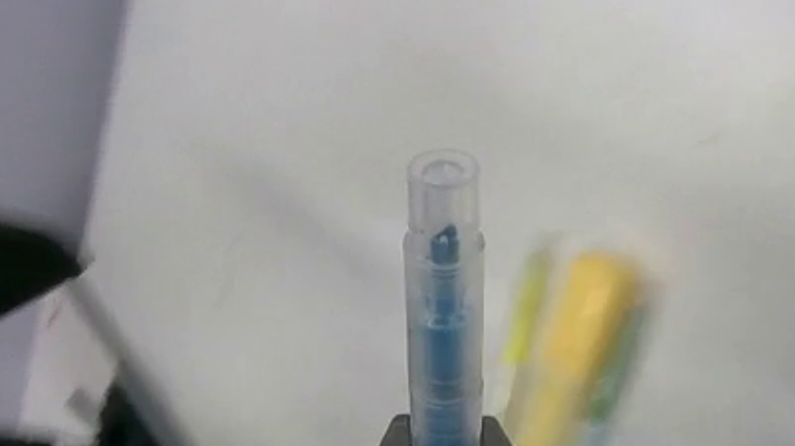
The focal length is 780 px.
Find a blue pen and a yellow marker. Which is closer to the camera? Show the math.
Blue pen: pixel (433, 367), depth ≈ 10.5 cm
Yellow marker: pixel (595, 300), depth ≈ 27.0 cm
Depths: 10.5 < 27.0
Closer to the camera: blue pen
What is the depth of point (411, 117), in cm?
36.2
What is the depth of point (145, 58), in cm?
58.5
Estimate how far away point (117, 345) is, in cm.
62.8
